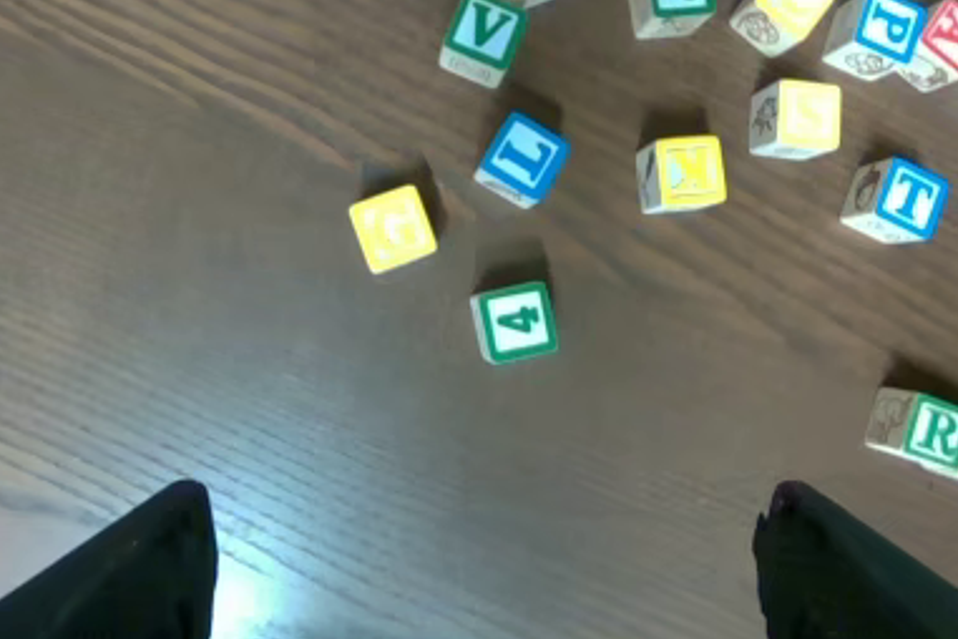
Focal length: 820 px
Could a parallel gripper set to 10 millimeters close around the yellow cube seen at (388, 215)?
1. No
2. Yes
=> 1. No
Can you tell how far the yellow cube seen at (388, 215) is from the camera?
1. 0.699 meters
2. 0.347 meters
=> 2. 0.347 meters
